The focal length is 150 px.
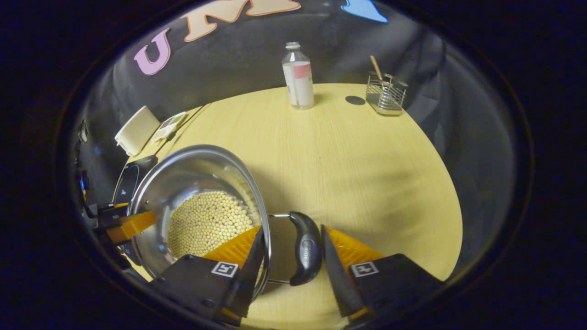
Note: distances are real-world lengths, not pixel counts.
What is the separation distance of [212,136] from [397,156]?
407mm

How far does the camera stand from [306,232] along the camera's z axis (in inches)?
4.69

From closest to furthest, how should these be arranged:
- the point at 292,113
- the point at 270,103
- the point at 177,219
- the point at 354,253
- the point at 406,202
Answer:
the point at 354,253
the point at 406,202
the point at 177,219
the point at 292,113
the point at 270,103

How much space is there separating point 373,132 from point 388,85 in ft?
0.425

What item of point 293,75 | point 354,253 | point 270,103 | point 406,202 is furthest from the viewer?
point 270,103

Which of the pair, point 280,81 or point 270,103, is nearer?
point 270,103

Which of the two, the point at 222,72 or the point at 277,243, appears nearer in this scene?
the point at 277,243

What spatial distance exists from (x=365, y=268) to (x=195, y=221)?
24.1 centimetres

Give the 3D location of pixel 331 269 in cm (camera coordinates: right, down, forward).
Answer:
(2.8, 8.6, 7.9)

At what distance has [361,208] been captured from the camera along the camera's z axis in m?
0.175

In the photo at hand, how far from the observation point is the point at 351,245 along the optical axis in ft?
0.313

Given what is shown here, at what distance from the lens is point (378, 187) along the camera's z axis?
18.8 cm

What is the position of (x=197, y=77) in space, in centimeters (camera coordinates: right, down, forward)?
(-34.1, -35.7, 34.6)

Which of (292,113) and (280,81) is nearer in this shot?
(292,113)

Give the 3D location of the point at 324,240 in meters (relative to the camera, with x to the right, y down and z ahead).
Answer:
(0.028, 0.076, 0.113)

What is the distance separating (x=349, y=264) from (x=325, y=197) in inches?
5.01

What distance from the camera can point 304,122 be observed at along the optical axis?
0.974ft

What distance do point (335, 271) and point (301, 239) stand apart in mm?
51

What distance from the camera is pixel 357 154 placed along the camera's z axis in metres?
0.229

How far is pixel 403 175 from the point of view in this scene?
0.190 metres

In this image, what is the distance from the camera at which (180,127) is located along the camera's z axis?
39.6cm

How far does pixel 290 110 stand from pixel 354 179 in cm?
23.4

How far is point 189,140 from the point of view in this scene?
335 millimetres
